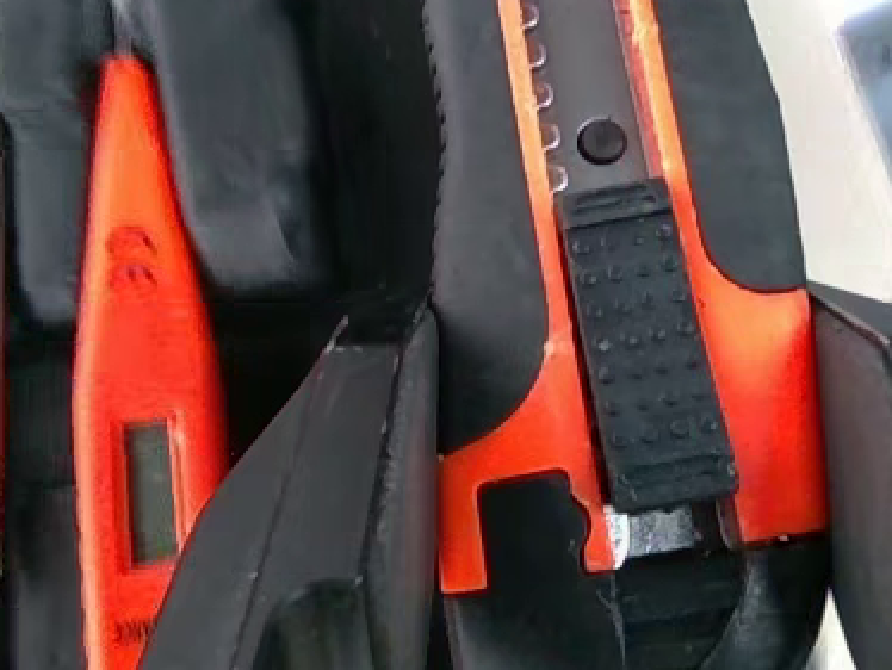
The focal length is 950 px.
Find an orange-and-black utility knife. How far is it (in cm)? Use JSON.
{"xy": [630, 478], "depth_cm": 9.0}
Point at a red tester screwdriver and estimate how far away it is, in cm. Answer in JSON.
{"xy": [149, 425], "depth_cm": 10.9}
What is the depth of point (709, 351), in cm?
9.5
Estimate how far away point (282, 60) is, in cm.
12.3
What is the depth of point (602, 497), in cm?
9.2
